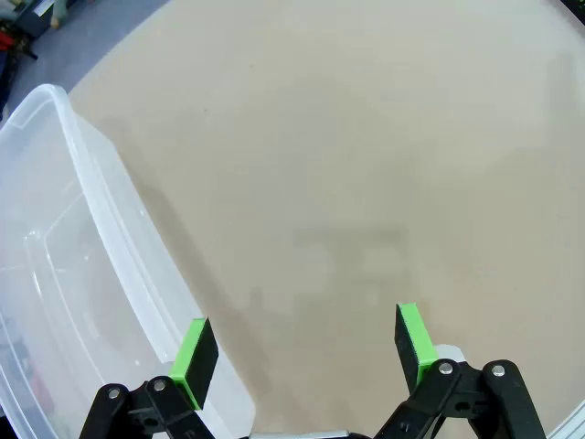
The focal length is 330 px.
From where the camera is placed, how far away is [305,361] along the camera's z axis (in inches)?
9.40

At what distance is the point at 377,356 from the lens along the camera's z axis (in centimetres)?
23.1

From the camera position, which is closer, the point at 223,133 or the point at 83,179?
the point at 83,179

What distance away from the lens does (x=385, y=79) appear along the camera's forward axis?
0.26 metres

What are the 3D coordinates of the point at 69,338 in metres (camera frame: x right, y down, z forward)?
(-0.234, 0.120, 0.280)

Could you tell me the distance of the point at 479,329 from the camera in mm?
219

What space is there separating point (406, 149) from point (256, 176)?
0.397ft

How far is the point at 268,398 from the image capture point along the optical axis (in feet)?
0.79

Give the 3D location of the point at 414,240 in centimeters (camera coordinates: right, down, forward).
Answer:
(9.1, 1.2, 23.7)

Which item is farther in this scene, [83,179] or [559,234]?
[559,234]

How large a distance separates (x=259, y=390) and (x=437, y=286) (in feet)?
0.53

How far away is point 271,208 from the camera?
25.8cm

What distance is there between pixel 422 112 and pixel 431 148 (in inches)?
1.28

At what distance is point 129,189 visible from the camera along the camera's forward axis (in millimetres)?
263

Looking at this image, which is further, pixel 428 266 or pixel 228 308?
pixel 228 308

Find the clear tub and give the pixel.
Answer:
(110, 219)

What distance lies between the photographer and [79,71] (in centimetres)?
140.5

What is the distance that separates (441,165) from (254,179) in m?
0.15
